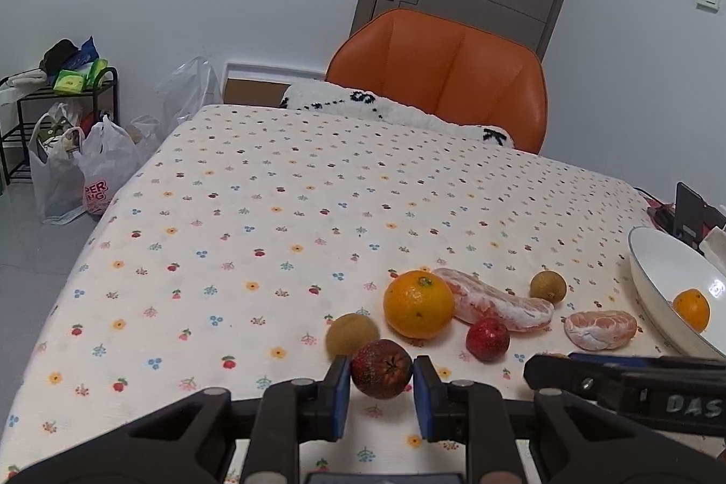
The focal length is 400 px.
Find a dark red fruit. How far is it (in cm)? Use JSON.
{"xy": [380, 363], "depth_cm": 14.7}
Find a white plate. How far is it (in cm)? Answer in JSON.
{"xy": [664, 266], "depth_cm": 36.5}
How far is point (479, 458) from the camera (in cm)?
6.8
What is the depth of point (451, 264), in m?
0.29
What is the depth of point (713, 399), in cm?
9.7
